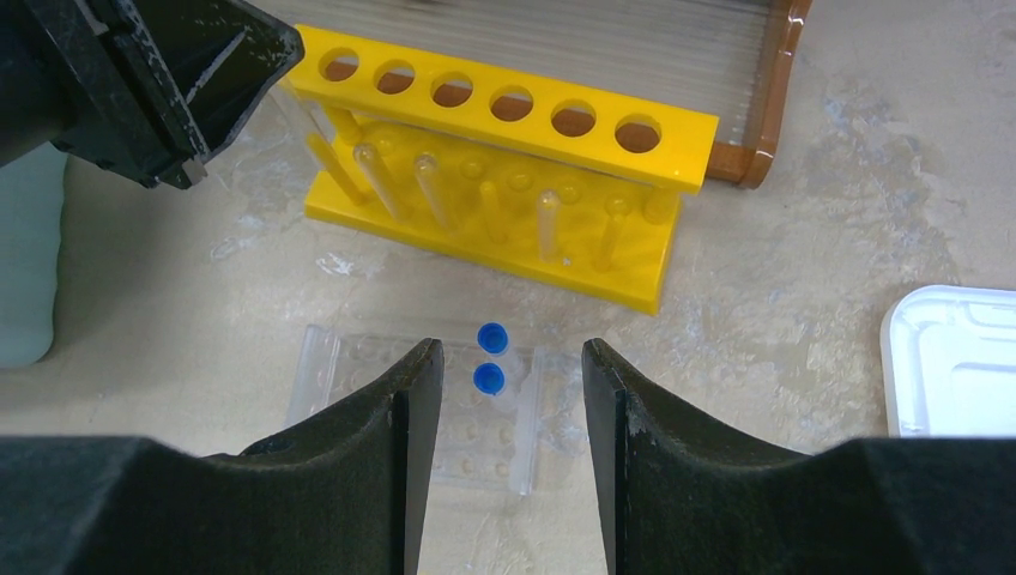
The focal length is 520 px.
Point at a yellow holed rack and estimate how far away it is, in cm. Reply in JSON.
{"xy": [516, 170], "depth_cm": 32.9}
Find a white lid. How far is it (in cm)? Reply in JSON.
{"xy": [950, 324], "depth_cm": 28.5}
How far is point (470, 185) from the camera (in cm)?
32.8
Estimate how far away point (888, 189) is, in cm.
32.5
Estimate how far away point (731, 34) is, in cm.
36.6
